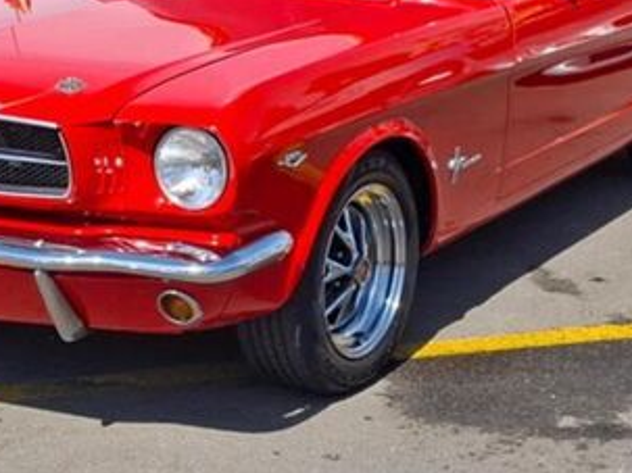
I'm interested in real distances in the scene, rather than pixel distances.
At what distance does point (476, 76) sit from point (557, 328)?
890 mm

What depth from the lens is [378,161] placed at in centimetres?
410

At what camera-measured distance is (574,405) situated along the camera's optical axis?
4262 millimetres

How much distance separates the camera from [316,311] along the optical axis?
156 inches

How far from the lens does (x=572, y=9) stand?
5.16 metres

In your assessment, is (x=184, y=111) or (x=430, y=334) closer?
(x=184, y=111)

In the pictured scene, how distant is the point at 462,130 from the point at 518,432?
929 millimetres

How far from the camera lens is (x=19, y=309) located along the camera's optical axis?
3.70 meters

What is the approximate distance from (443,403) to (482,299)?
946 mm

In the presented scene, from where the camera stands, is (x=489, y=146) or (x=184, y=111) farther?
(x=489, y=146)

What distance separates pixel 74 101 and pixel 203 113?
1.07 feet

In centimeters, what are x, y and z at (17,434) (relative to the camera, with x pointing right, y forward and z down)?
(-78, 397, 52)

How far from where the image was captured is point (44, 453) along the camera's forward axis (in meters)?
3.86

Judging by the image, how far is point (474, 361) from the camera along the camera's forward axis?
456cm

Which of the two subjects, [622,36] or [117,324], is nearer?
[117,324]

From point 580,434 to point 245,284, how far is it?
105cm

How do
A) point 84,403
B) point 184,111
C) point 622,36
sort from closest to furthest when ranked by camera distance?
point 184,111 → point 84,403 → point 622,36

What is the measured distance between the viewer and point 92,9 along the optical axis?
4478 mm

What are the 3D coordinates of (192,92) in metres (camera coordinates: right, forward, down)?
(-0.29, 3.58, -0.34)

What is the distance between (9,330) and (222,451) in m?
1.06

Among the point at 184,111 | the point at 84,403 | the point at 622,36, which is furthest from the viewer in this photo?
the point at 622,36

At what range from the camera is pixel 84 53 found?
3890 mm

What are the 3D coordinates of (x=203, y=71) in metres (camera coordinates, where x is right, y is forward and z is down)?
(-0.28, 3.71, -0.40)
